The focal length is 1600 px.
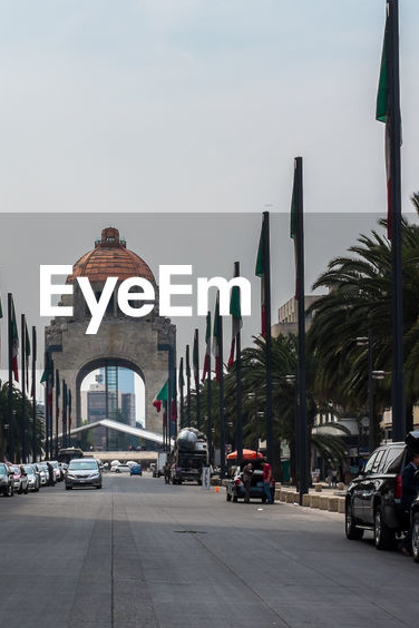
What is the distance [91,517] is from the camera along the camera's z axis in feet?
133

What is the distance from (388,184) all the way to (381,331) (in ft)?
39.0

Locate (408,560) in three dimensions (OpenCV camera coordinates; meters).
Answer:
(2.99, 3.71, 24.24)

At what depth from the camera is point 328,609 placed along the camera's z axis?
16014 mm

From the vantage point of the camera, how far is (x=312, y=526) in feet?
121

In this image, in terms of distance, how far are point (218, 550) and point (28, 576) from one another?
683 cm

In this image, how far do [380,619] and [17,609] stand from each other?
349cm

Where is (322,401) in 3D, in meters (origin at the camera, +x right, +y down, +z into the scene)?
(4.49, 3.48, 63.89)

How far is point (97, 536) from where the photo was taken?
30.4m

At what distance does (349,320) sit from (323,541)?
56.3 ft

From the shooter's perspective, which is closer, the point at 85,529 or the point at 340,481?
the point at 85,529

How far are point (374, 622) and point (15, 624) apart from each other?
331 cm

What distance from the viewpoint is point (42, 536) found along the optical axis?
29852 millimetres

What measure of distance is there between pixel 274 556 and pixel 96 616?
10071mm

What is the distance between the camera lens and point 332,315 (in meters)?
47.7

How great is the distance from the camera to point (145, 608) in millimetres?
15720

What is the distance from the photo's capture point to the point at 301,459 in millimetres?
54081

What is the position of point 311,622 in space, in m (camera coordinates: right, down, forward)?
(0.93, 2.83, 14.71)

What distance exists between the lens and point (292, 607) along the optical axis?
53.1 ft
